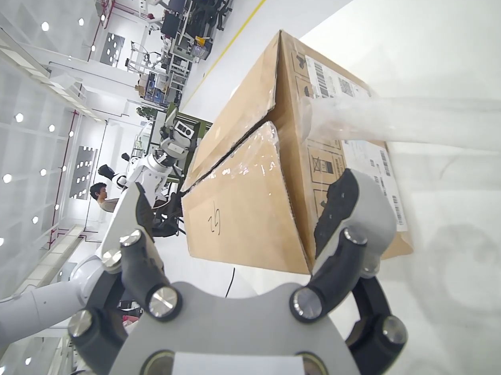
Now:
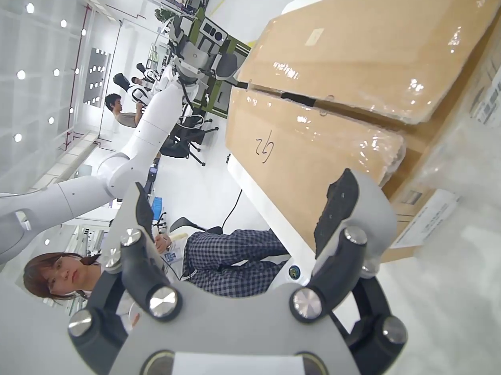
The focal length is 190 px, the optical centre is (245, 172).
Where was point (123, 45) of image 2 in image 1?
[109, 140]
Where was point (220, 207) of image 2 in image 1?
[217, 283]
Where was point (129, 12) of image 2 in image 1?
[114, 113]
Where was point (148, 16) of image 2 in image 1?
[131, 114]
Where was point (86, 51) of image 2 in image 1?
[73, 149]
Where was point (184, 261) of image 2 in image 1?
hidden
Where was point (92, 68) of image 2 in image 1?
[79, 163]
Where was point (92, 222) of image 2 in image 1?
hidden
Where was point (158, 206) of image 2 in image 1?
hidden
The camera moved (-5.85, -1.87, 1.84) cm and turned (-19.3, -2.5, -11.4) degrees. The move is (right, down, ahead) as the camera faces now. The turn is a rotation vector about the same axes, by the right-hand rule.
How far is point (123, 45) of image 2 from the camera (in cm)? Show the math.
Same point in image 1: (109, 140)
Lens distortion: too large to triangulate
Depth by eye ≈ 488.4 cm
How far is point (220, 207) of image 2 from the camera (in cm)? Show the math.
Same point in image 1: (217, 283)
Lens distortion: small
With the camera's turn undone = (217, 283) rotated by (19.3, 2.5, 11.4) degrees = (215, 203)
Parallax in x = 215 - 220 = -5 px, too small to triangulate
Depth by eye ≈ 202.1 cm
